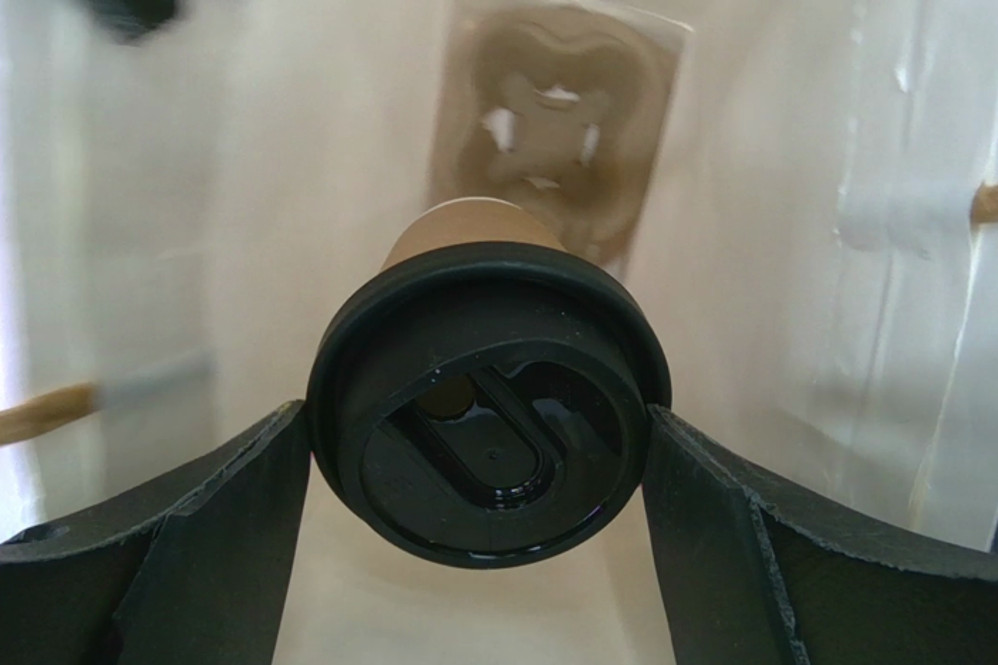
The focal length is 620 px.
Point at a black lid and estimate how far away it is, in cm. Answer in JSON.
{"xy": [488, 377], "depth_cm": 12.2}
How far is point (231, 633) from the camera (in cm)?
10.0
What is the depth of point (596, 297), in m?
0.13
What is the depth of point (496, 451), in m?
0.13
